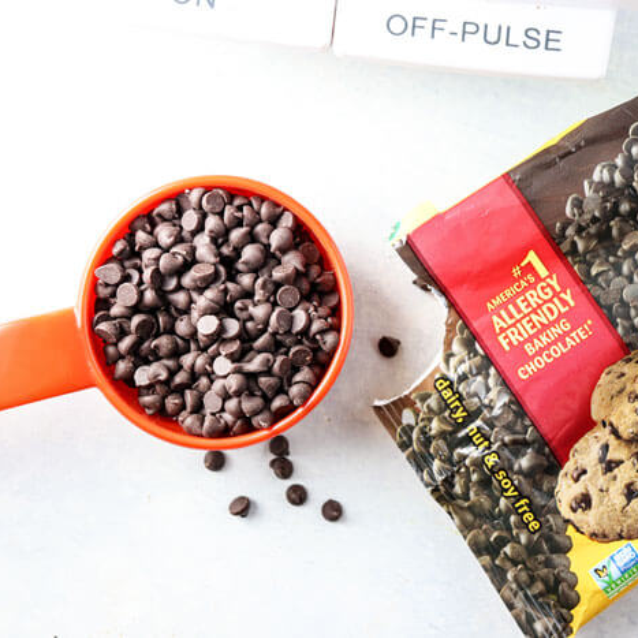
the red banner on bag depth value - 35.4 centimeters
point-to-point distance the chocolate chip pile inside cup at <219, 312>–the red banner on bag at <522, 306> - 9.0 centimeters
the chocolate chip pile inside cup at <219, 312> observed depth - 35.7 centimeters
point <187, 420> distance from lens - 35.7 centimeters
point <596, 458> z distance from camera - 34.9 centimeters
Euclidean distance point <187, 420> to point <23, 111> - 12.6 centimeters
